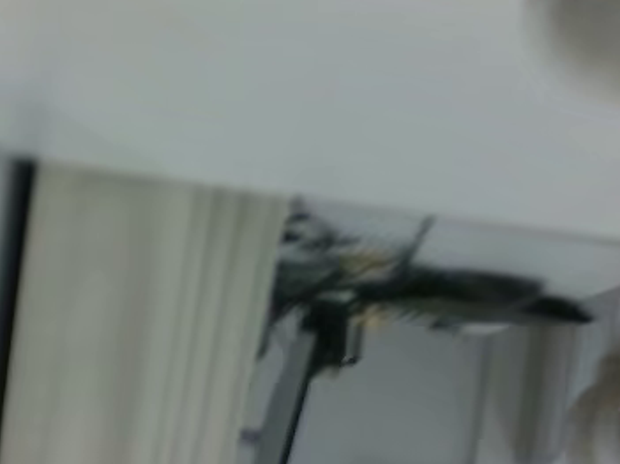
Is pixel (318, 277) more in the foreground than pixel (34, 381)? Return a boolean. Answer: false
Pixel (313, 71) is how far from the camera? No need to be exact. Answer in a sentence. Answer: Pixel (313, 71) is at a depth of 45 centimeters.
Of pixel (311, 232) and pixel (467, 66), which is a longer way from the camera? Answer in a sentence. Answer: Between pixel (311, 232) and pixel (467, 66), the more distant from the lens is pixel (311, 232).
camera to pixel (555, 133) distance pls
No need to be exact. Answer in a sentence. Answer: Pixel (555, 133) appears at a camera distance of 50 centimeters.
